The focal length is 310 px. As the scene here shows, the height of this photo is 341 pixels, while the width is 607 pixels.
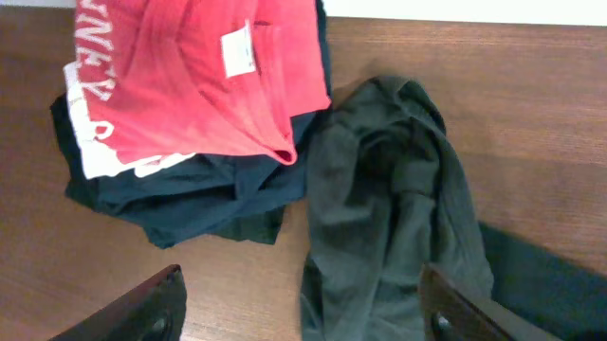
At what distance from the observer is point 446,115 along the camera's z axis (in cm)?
33.8

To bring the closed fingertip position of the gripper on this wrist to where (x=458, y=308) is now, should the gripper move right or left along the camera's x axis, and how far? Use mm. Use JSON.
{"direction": "right", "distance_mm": 37}

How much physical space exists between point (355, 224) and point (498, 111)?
19.8cm

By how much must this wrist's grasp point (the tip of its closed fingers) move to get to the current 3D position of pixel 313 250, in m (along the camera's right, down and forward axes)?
(0.010, 0.050, 0.230)

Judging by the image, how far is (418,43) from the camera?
13.82 inches

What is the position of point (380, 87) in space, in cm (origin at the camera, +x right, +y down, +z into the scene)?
(8.1, -8.9, 32.7)

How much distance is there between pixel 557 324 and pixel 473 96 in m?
0.24

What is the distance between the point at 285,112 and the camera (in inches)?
10.42

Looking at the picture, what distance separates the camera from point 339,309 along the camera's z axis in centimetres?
31.2

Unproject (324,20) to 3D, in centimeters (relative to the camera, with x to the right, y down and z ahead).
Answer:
(2.3, -17.1, 34.8)

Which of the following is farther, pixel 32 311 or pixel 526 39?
pixel 32 311

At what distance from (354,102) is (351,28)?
101mm

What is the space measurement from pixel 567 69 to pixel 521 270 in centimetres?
21.8

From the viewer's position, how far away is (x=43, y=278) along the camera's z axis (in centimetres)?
39.1

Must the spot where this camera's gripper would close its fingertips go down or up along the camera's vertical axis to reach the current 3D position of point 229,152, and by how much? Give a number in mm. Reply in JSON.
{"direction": "up", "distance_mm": 50}

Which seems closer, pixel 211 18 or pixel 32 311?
pixel 211 18

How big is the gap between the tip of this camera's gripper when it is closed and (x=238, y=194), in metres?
0.20

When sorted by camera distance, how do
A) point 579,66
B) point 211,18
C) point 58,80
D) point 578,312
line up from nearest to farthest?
point 211,18, point 578,312, point 579,66, point 58,80

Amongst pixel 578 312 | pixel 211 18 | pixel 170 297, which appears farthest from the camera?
pixel 578 312

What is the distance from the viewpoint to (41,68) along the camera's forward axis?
42.6 centimetres

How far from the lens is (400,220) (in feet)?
1.02

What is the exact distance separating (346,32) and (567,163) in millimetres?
276

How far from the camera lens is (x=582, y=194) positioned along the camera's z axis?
309 millimetres

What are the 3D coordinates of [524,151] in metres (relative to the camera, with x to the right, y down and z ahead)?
(0.231, -0.021, 0.322)

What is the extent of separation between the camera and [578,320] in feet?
0.98

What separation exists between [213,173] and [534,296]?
1.116 ft

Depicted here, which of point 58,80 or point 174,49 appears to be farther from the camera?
point 58,80
